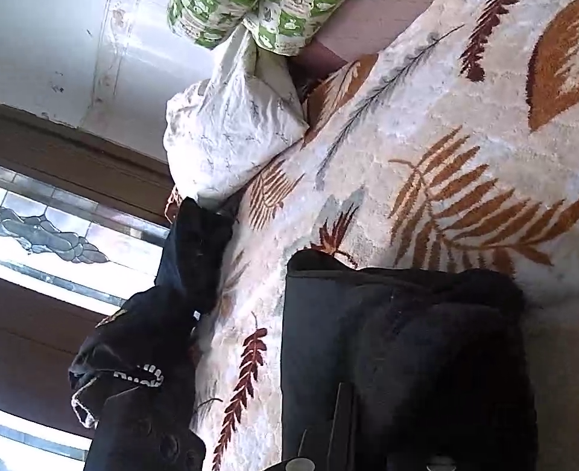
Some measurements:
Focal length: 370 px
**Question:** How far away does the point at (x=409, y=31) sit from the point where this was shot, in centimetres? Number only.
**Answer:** 42.7

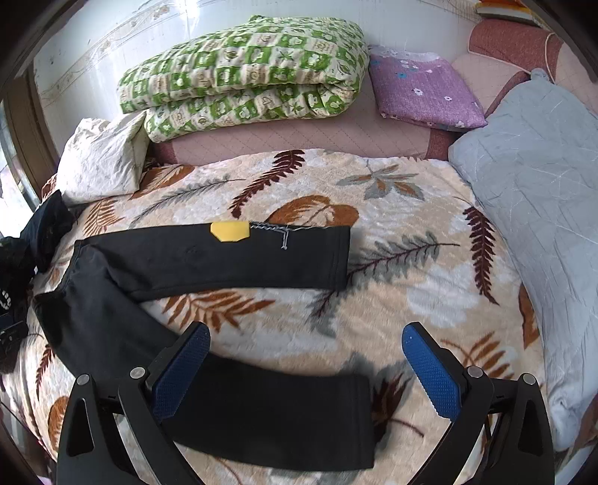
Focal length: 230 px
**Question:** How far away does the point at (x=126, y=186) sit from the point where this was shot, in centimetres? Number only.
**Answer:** 40.9

